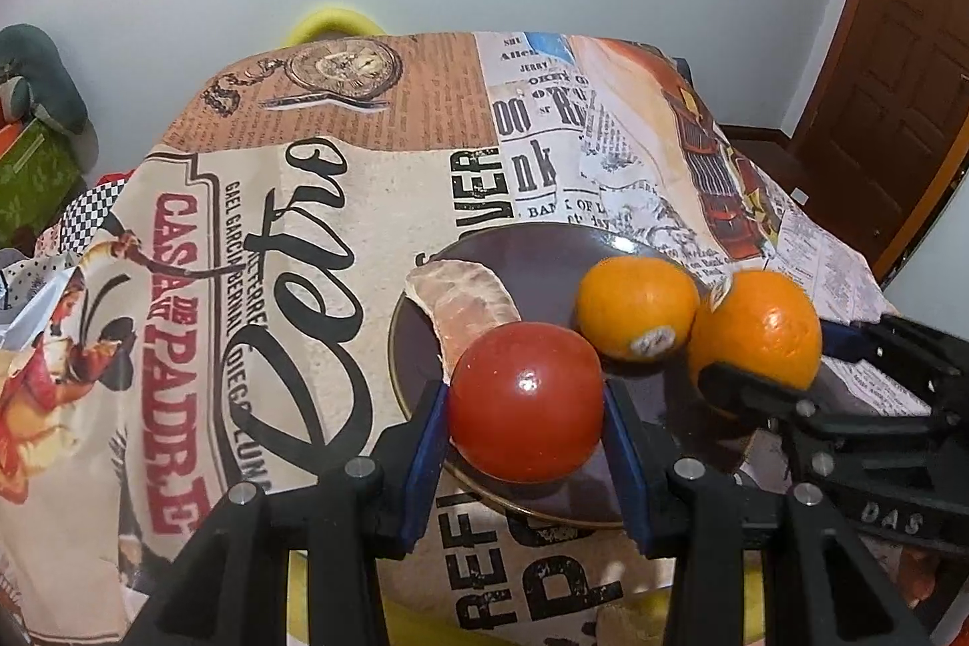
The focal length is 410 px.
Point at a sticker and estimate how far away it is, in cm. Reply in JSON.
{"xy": [653, 342], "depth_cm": 18.1}
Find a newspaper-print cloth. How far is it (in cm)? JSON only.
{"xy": [293, 256], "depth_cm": 22.1}
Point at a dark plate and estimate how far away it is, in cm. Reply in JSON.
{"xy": [526, 249], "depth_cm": 24.9}
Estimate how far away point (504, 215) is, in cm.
28.6
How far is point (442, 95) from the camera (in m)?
0.370
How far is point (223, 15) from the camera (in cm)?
68.5
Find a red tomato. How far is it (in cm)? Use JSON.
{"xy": [526, 400], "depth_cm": 10.0}
